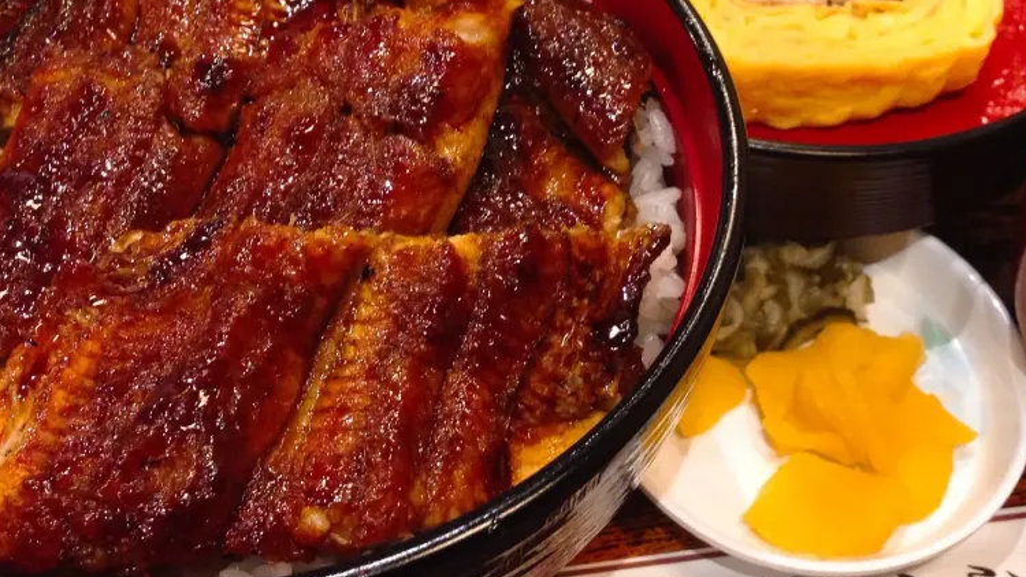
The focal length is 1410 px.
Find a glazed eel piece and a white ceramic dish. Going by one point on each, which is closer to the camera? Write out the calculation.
Glazed eel piece: pixel (449, 386), depth ≈ 21.9 cm
White ceramic dish: pixel (948, 373), depth ≈ 30.3 cm
Comparison: 21.9 < 30.3
Closer: glazed eel piece
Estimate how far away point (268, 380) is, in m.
0.21
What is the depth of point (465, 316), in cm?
21.8
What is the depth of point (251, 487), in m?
0.21
